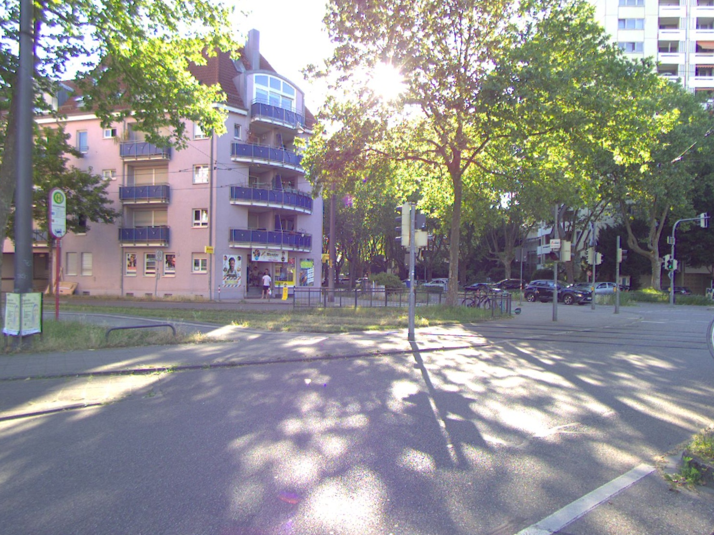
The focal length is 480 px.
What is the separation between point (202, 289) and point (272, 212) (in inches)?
280

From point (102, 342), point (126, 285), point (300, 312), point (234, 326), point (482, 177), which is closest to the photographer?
point (102, 342)

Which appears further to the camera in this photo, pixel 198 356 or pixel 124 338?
pixel 124 338

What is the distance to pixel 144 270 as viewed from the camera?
104 feet

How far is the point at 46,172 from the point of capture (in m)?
27.9

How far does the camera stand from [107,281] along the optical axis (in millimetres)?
32157

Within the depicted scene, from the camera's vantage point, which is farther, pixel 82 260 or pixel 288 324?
pixel 82 260

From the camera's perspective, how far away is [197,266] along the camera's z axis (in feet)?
101

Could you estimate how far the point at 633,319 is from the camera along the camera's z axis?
18.7 meters

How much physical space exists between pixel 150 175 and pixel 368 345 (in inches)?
1067

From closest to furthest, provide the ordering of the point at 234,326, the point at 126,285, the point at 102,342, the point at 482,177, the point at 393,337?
the point at 102,342, the point at 393,337, the point at 234,326, the point at 482,177, the point at 126,285

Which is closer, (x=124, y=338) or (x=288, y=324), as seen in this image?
(x=124, y=338)

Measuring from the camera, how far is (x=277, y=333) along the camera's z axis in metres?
12.9

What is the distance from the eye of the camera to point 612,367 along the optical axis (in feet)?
28.6

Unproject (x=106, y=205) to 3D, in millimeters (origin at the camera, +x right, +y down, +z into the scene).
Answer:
(-17204, -4085, 32181)

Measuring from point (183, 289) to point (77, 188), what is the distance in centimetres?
854

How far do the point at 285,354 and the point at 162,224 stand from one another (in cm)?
2452

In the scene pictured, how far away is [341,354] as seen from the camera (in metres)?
9.73

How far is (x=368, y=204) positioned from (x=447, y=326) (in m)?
31.2

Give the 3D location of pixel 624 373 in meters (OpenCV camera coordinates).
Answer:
(4.55, 1.74, 8.27)

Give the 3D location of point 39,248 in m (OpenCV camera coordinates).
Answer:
(-23.05, -1.34, 33.82)

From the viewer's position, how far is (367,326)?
48.6 ft

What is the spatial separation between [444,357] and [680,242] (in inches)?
2186
